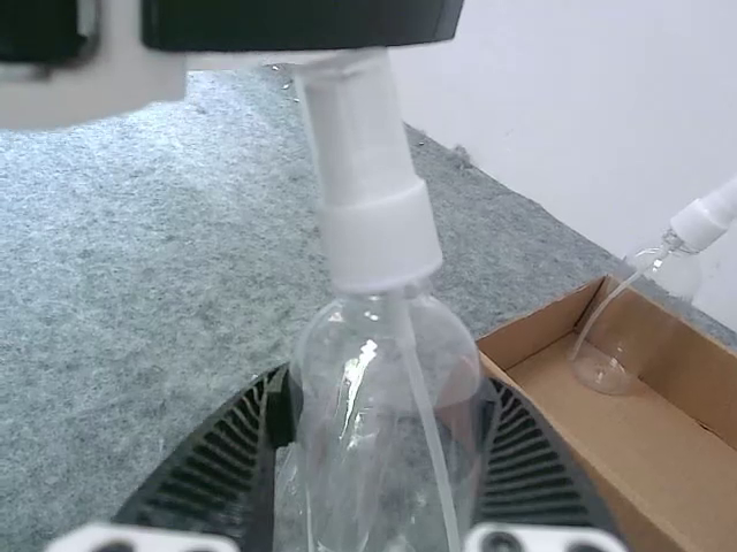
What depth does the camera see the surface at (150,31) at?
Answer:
0.066 m
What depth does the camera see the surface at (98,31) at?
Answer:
0.063 m
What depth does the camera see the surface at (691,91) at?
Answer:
0.398 m
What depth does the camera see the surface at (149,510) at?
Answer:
0.079 m
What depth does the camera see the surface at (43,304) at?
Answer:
0.277 m
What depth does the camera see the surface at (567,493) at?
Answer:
0.084 m
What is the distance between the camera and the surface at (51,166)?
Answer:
0.376 m
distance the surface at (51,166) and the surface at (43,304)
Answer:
0.149 m
